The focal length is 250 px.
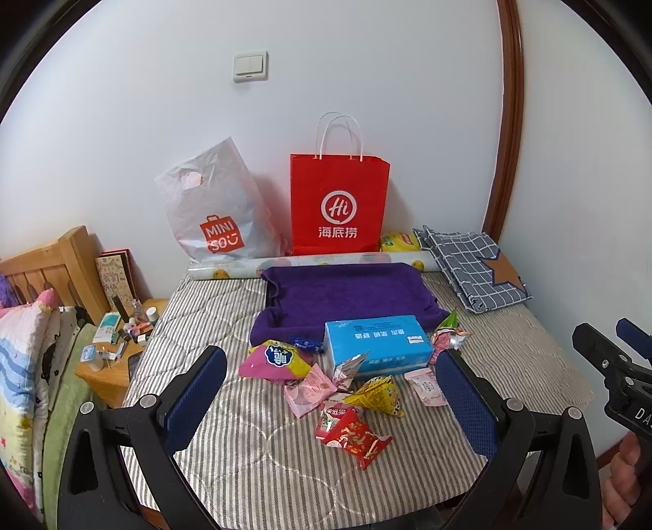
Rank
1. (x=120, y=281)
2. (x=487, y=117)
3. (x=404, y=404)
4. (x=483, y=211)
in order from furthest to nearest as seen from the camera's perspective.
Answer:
(x=483, y=211), (x=120, y=281), (x=487, y=117), (x=404, y=404)

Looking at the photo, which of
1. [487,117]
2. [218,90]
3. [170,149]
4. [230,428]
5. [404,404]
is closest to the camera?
[230,428]

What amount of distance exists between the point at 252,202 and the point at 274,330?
293mm

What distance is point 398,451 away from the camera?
0.858 feet

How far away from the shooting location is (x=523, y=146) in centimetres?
55.1

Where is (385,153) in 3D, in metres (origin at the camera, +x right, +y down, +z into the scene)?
(0.152, -0.345, 0.630)

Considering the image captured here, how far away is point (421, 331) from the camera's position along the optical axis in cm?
38.0

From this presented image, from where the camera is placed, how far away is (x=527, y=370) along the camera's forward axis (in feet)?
1.17

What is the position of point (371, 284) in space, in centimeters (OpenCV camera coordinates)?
(9.4, 1.6, 58.0)

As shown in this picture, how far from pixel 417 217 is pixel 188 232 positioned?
0.66m

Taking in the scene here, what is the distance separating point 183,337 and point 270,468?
0.29 meters

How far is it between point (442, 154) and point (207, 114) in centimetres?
67.9

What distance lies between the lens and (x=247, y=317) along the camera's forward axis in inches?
18.62

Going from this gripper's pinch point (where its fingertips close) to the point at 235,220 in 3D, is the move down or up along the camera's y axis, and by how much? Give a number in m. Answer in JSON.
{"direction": "up", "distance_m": 0.161}

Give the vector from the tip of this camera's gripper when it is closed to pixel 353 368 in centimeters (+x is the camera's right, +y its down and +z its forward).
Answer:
(2.7, 7.1, 14.9)

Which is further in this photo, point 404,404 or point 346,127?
point 346,127

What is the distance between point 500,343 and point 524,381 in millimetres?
106

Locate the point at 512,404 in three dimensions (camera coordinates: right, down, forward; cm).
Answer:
(6.2, 4.4, 6.1)

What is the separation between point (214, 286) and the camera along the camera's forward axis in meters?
0.55

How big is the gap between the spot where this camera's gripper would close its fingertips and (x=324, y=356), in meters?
0.28

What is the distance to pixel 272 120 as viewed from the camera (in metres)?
0.54

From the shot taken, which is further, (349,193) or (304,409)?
(349,193)

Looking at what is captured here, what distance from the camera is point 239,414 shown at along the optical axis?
11.65 inches

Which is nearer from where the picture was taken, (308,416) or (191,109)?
(308,416)

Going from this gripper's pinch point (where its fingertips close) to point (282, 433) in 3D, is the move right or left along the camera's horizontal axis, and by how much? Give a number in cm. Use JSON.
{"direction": "left", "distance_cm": 6.4}

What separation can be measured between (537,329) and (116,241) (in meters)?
1.29

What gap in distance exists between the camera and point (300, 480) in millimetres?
226
